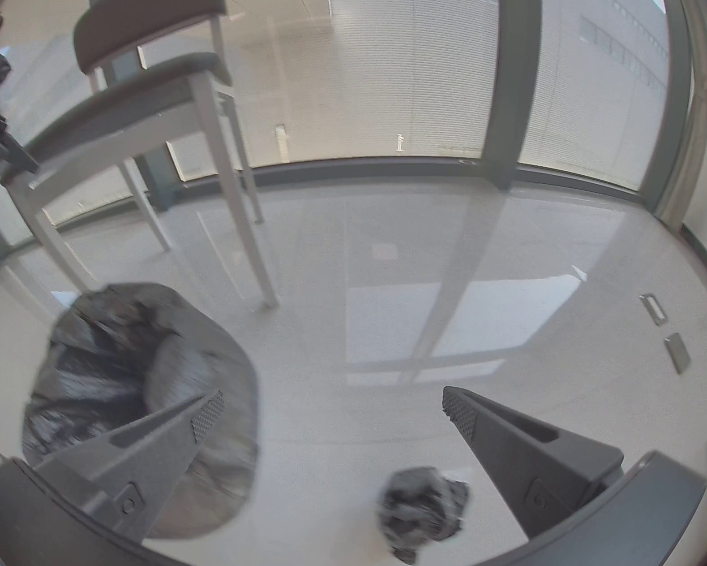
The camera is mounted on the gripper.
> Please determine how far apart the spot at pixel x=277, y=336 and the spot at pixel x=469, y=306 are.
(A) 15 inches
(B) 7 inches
A
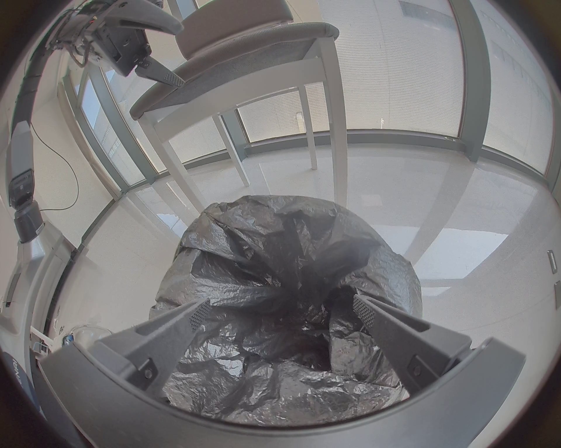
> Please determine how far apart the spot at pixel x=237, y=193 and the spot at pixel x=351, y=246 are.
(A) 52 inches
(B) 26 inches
B
